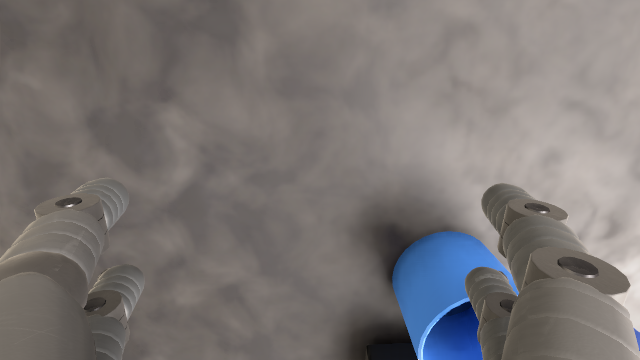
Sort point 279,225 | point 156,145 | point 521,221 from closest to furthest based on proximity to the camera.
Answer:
point 521,221 < point 156,145 < point 279,225

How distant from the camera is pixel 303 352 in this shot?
11.47 inches

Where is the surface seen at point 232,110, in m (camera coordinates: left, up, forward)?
(0.057, 0.045, 0.220)

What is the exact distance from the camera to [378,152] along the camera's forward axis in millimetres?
232

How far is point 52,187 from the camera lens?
23.6 cm

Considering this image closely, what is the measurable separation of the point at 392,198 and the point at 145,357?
249 millimetres

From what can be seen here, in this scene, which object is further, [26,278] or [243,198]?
[243,198]

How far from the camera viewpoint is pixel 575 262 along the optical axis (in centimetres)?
7.4

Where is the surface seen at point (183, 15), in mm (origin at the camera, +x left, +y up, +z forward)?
(81, 97, 201)

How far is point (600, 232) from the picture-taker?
0.256 meters

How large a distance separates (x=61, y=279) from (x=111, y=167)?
18.6 cm

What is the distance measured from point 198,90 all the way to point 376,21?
0.118 meters

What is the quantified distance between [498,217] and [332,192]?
0.138 meters

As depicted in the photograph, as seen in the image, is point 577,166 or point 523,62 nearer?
point 523,62

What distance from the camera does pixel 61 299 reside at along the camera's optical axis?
0.062 metres

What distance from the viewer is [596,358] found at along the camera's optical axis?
0.163 ft

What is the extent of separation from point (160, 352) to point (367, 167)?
0.235 m

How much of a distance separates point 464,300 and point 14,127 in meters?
0.300

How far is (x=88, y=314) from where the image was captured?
0.108 metres

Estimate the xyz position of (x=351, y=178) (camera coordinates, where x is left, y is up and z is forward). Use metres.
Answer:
(-0.022, 0.001, 0.238)

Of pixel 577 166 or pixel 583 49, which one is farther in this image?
pixel 577 166

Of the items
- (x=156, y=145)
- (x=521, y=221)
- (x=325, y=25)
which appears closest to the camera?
(x=521, y=221)

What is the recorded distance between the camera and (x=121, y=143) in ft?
0.743
